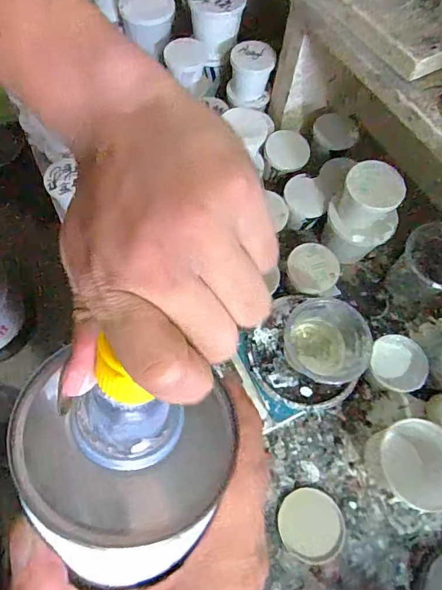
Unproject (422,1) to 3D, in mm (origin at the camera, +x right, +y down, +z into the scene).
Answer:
(233, -342, 484)

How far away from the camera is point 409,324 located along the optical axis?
66.2 centimetres

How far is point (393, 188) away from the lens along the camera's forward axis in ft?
1.804

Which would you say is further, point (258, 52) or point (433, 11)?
point (258, 52)

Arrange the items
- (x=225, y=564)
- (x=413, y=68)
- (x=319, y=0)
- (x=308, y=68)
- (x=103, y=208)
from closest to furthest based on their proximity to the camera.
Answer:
(x=103, y=208)
(x=225, y=564)
(x=413, y=68)
(x=319, y=0)
(x=308, y=68)

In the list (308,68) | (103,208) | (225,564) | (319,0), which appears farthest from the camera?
(308,68)

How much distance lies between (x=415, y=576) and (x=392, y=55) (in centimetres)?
59.6

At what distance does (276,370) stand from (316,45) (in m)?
0.455

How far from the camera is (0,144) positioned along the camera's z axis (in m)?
1.466

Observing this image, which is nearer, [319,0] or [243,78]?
[319,0]

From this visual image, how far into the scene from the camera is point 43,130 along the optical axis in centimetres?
68.4

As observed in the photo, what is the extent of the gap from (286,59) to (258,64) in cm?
4.8

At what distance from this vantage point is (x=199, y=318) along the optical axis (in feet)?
0.512

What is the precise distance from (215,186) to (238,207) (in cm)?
1.1

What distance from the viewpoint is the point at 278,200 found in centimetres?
64.2

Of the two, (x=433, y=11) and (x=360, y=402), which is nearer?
(x=433, y=11)

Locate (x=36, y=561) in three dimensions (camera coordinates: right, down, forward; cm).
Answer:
(-7.2, 10.2, 17.3)

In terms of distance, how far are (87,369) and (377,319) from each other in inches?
22.96

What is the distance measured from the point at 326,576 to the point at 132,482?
492 millimetres

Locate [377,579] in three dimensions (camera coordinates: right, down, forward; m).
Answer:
(0.181, 0.330, 0.567)

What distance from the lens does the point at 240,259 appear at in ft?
0.502

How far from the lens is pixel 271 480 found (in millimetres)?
598

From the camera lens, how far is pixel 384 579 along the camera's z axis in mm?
567
